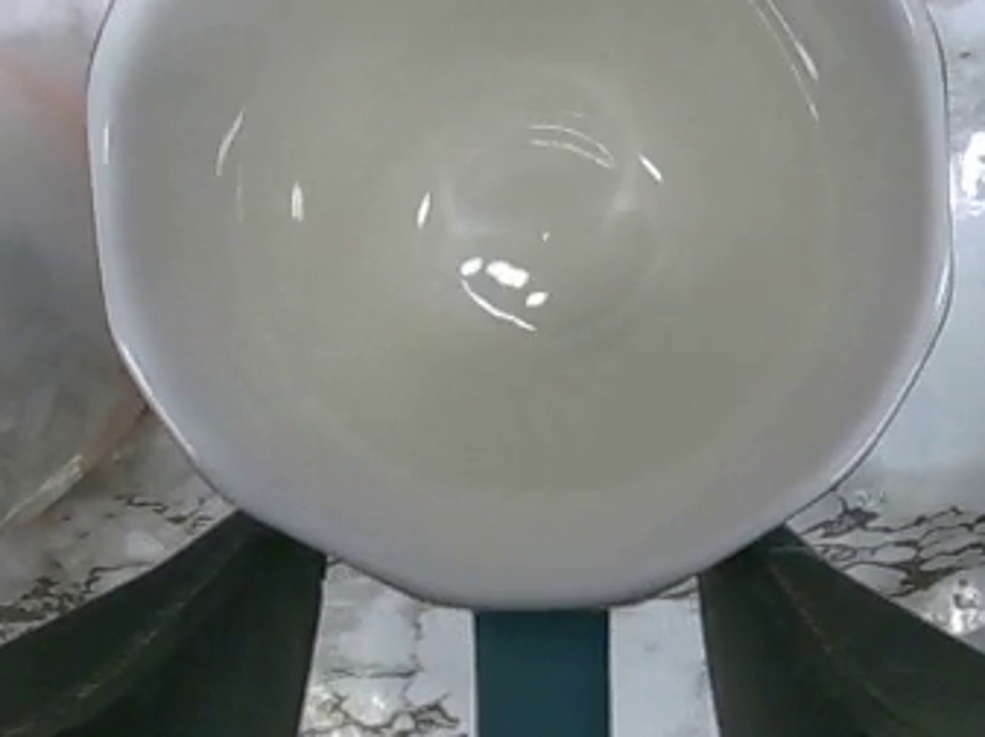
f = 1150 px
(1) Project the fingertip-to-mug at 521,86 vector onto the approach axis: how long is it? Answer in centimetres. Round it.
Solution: 2 cm in the pointing direction.
